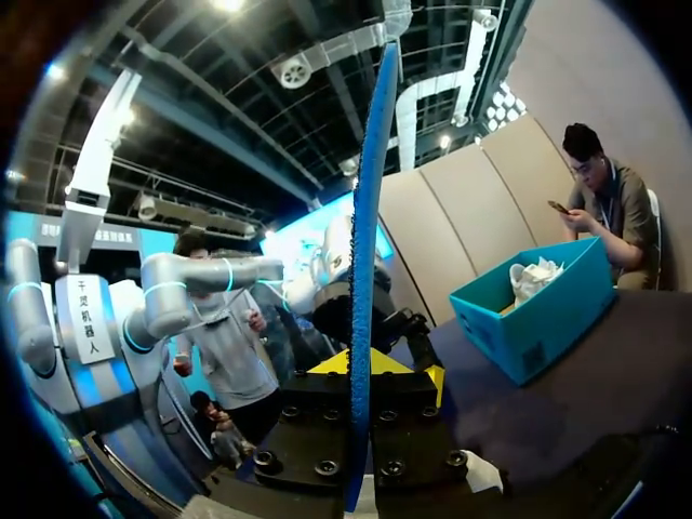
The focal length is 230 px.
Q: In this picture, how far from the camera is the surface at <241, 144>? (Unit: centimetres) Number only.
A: 389.4
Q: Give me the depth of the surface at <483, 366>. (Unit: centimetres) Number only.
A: 41.1
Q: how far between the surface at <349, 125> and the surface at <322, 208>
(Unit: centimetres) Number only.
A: 436.0
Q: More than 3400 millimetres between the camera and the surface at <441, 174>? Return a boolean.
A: false
